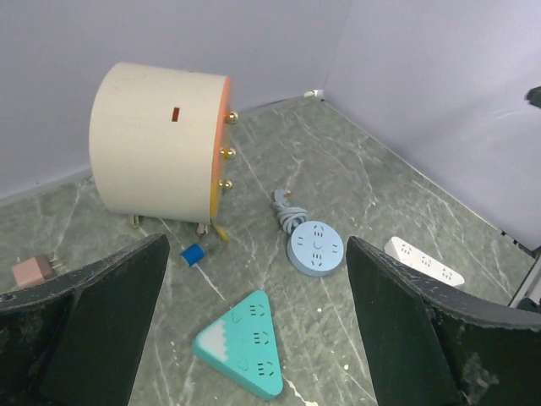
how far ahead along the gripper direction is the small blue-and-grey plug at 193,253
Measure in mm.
212
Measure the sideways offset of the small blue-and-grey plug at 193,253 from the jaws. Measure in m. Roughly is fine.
0.13 left
